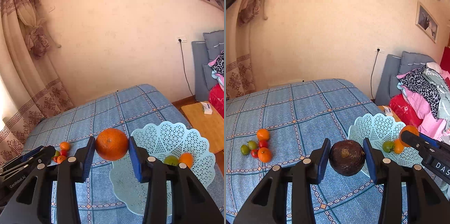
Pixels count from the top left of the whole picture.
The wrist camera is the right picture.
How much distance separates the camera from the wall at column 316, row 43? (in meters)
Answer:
The depth is 0.903 meters.
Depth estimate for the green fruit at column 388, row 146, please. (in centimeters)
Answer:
Looks like 23.6 centimeters.
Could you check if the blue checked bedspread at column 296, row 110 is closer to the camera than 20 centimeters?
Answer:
no
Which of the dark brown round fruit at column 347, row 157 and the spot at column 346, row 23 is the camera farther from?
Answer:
The spot at column 346, row 23 lies farther out.
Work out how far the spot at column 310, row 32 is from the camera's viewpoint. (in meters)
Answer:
Looks like 0.805 meters.
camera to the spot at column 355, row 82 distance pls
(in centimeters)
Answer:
138.2 centimeters from the camera.
